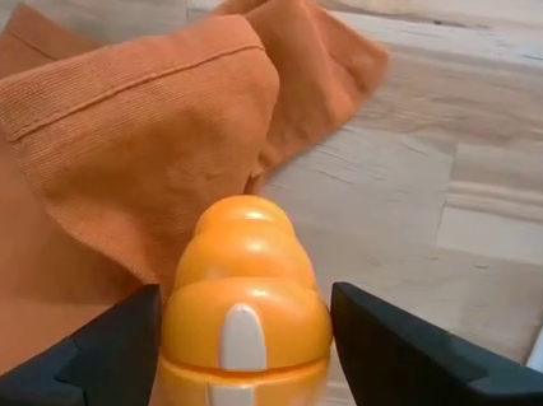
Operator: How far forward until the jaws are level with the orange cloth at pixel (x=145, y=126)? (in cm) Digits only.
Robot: 2.7
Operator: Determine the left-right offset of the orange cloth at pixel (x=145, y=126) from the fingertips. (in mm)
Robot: left: 30
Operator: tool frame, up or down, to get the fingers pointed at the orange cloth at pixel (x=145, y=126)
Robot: up
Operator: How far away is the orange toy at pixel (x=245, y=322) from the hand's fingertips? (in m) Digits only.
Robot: 0.022
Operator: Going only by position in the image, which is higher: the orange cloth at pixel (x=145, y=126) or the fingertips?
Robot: the orange cloth at pixel (x=145, y=126)
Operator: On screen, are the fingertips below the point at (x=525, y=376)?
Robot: no
